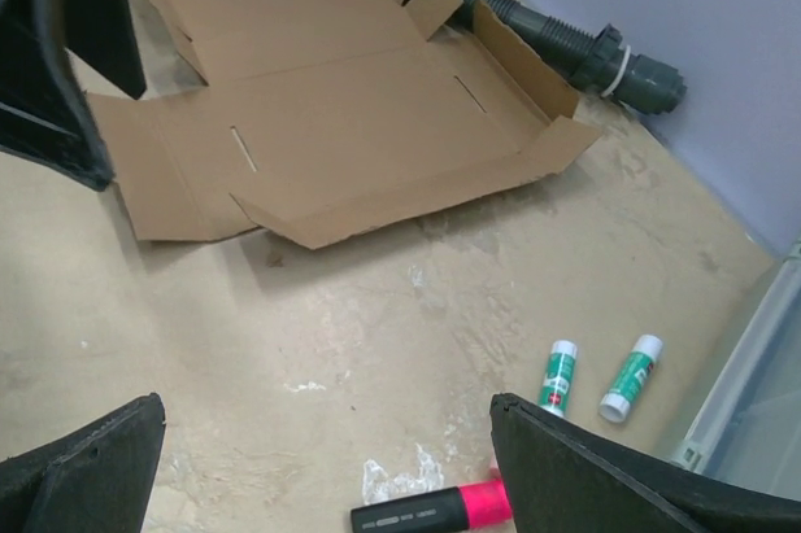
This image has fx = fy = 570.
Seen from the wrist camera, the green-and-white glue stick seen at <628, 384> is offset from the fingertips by 224 millimetres to the right.
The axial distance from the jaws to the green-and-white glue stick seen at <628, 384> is 158 millimetres.
